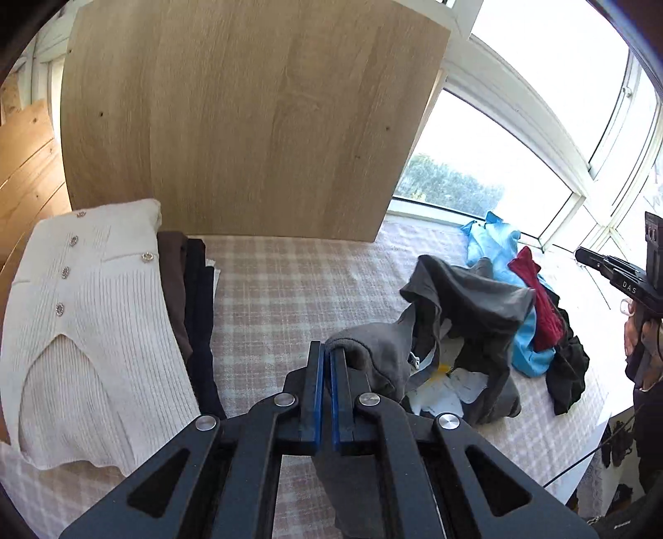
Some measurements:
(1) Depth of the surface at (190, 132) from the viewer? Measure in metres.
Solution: It's roughly 0.245 m from the lens.
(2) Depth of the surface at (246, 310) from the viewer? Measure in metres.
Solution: It's roughly 0.299 m from the lens.
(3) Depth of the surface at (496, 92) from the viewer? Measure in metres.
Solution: It's roughly 0.294 m from the lens.
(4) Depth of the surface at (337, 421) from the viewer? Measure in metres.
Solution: It's roughly 0.068 m from the lens.
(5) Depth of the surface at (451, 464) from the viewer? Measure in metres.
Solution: It's roughly 0.045 m from the lens.
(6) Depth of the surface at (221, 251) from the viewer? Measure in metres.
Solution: It's roughly 0.347 m from the lens.
